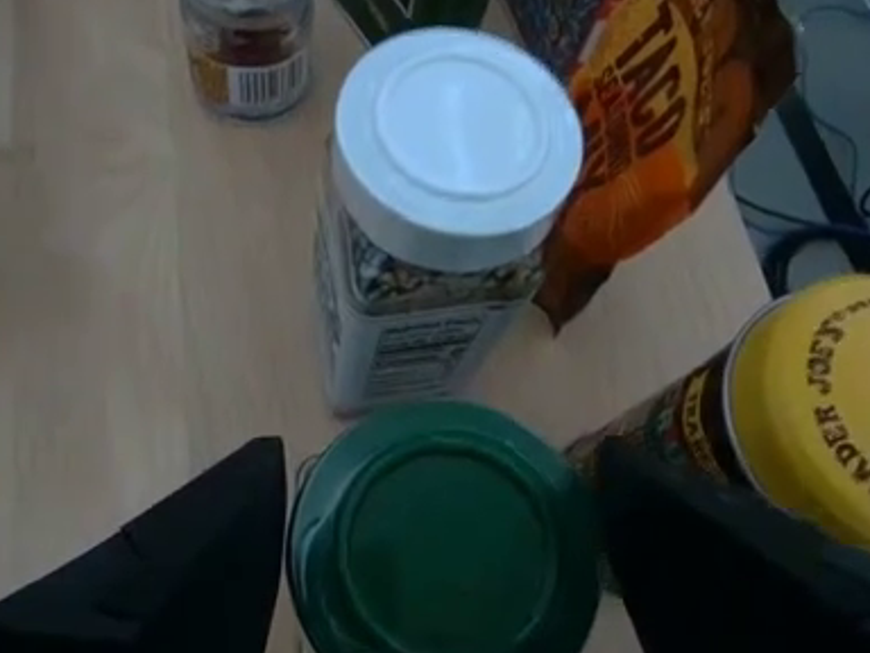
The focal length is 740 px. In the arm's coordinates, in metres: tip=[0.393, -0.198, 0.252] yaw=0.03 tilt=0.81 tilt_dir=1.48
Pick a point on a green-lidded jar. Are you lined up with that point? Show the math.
Green-lidded jar: at (442, 563)
Where the gripper would land if it went straight down: (448, 462)
Offset right in the picture: about -0.007 m
Offset up in the picture: about -0.018 m
Picture right, in the arm's axes = (cos(yaw), sin(yaw)) = (cos(0.03), sin(0.03)) = (1.000, 0.030)
Picture up, in the arm's axes = (-sin(yaw), cos(yaw)) = (-0.030, 1.000)
Move = offset right * picture right + offset up * picture up = -0.007 * (1.000, 0.030) + (-0.018) * (-0.030, 1.000) = (-0.006, -0.018) m
New position = tip + move = (0.393, -0.198) + (-0.006, -0.018) = (0.387, -0.216) m
Length of the move = sqrt((-0.006)^2 + (-0.018)^2) = 0.019 m
Lined up (within 0.02 m)? 0.019 < 0.02, so yes
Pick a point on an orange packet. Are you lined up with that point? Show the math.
Orange packet: at (667, 85)
Where the gripper would land if it went straight down: (448, 462)
Offset right in the picture: about 0.060 m
Offset up in the picture: about 0.097 m
Picture right, in the arm's axes = (cos(yaw), sin(yaw)) = (cos(0.03), sin(0.03)) = (1.000, 0.030)
Picture up, in the arm's axes = (-sin(yaw), cos(yaw)) = (-0.030, 1.000)
Move = offset right * picture right + offset up * picture up = 0.060 * (1.000, 0.030) + 0.097 * (-0.030, 1.000) = (0.057, 0.099) m
New position = tip + move = (0.393, -0.198) + (0.057, 0.099) = (0.450, -0.099) m
Length of the move = sqrt(0.057^2 + 0.099^2) = 0.114 m
Lined up (within 0.02 m)? 0.114 >= 0.02, so no
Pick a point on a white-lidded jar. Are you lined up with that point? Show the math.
White-lidded jar: at (454, 155)
Where the gripper would land if it went straight down: (448, 462)
Offset right in the picture: about 0.003 m
Offset up in the picture: about 0.055 m
Picture right, in the arm's axes = (cos(yaw), sin(yaw)) = (cos(0.03), sin(0.03)) = (1.000, 0.030)
Picture up, in the arm's axes = (-sin(yaw), cos(yaw)) = (-0.030, 1.000)
Move = offset right * picture right + offset up * picture up = 0.003 * (1.000, 0.030) + 0.055 * (-0.030, 1.000) = (0.001, 0.055) m
New position = tip + move = (0.393, -0.198) + (0.001, 0.055) = (0.394, -0.143) m
Length of the move = sqrt(0.001^2 + 0.055^2) = 0.055 m
Lined up (within 0.02 m)? 0.055 >= 0.02, so no
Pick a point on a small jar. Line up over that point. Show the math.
Small jar: at (248, 19)
Where the gripper would land if it went straight down: (448, 462)
Offset right in the picture: about -0.043 m
Offset up in the picture: about 0.143 m
Picture right, in the arm's axes = (cos(yaw), sin(yaw)) = (cos(0.03), sin(0.03)) = (1.000, 0.030)
Picture up, in the arm's axes = (-sin(yaw), cos(yaw)) = (-0.030, 1.000)
Move = offset right * picture right + offset up * picture up = -0.043 * (1.000, 0.030) + 0.143 * (-0.030, 1.000) = (-0.047, 0.142) m
New position = tip + move = (0.393, -0.198) + (-0.047, 0.142) = (0.346, -0.056) m
Length of the move = sqrt((-0.047)^2 + 0.142^2) = 0.150 m
Already lined up (within 0.02 m)? 0.150 >= 0.02, so no
